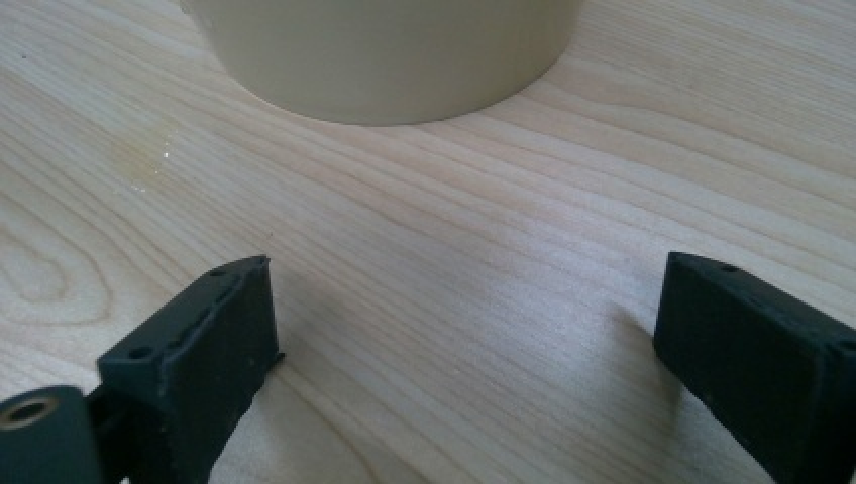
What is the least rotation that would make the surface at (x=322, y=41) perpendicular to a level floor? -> 3 deg
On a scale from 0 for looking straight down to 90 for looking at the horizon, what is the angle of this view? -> 28 deg
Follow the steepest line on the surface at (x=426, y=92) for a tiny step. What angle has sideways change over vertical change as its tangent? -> 1 deg
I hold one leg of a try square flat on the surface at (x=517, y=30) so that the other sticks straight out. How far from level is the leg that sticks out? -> 1 deg
